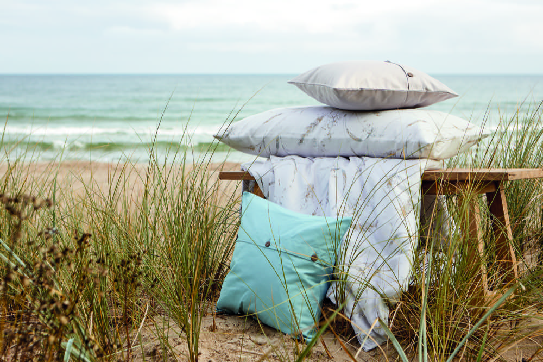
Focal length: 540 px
the white patterned pillow at 351,134 long side: 0.78 m
the white patterned pillow at 351,134 camera range: 1.53 m
distance from the bench leg at 503,233 to the white patterned pillow at 351,134: 0.48 m
